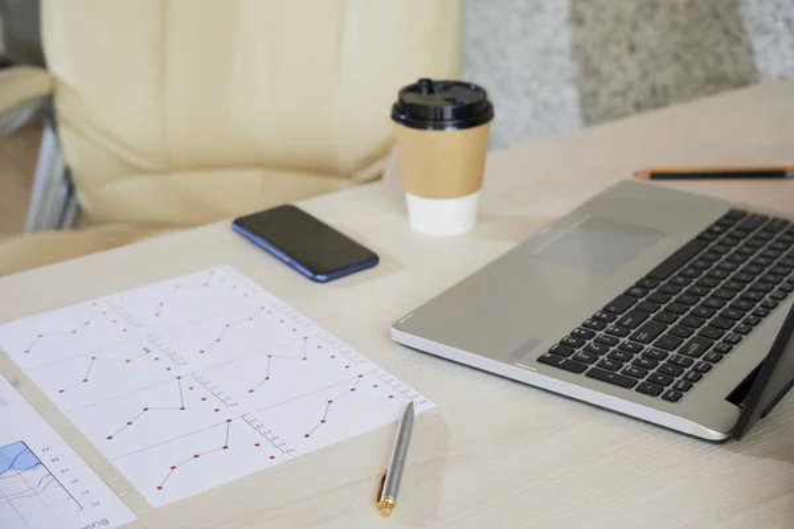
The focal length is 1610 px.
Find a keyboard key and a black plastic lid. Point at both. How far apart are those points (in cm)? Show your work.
Keyboard key: at (678, 259), depth ≈ 137.2 cm
Black plastic lid: at (442, 106), depth ≈ 138.9 cm
Offset in the image plane ≈ 24.0 cm
Depth offset = 138.9 - 137.2 = 1.7 cm
Straight-line distance = √(offset in the image plane² + depth offset²) = √(24.0² + 1.7²) = 24.1 cm
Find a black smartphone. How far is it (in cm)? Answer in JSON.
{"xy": [305, 244], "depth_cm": 142.7}
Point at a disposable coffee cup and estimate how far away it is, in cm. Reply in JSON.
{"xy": [442, 152], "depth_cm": 140.9}
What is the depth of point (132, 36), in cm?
183.8
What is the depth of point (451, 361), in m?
1.255
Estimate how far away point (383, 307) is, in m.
1.333
